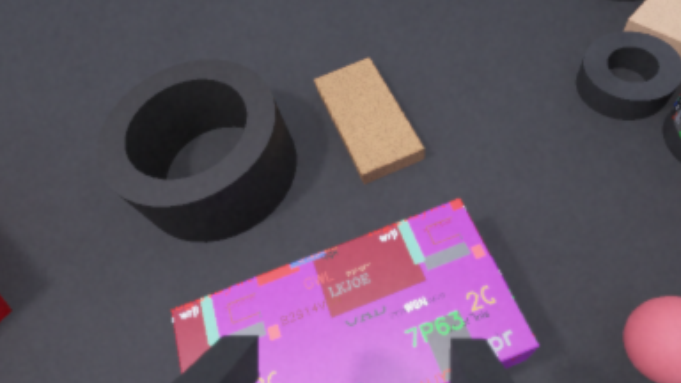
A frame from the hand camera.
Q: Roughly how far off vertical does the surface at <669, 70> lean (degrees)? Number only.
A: 90
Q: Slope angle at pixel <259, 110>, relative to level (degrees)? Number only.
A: 0
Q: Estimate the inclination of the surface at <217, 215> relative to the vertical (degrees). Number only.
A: 0
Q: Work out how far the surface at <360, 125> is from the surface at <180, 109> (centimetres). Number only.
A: 12.3
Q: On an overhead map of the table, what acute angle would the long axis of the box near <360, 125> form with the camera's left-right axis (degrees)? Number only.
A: 69
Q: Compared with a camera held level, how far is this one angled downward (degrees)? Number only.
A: 57
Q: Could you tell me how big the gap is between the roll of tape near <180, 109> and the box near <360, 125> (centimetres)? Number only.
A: 3.1
